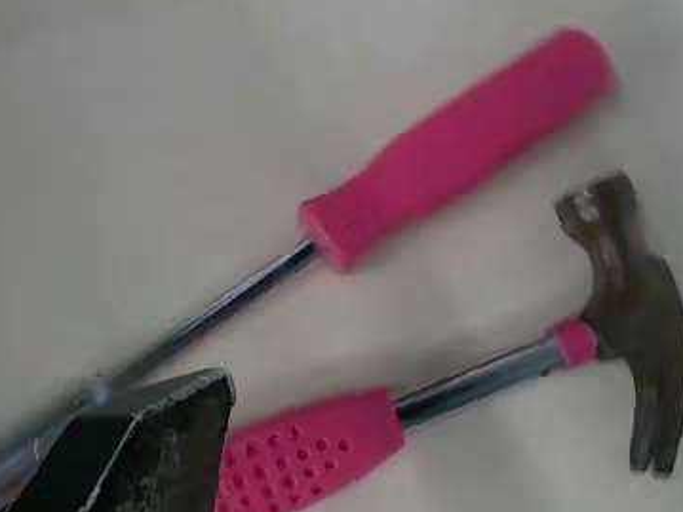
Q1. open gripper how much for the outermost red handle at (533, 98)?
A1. 1.9 cm

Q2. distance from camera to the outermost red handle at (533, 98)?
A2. 17.7 cm

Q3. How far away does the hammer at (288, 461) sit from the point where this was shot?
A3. 15.6 cm

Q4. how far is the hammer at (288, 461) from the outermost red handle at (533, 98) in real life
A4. 10.1 cm

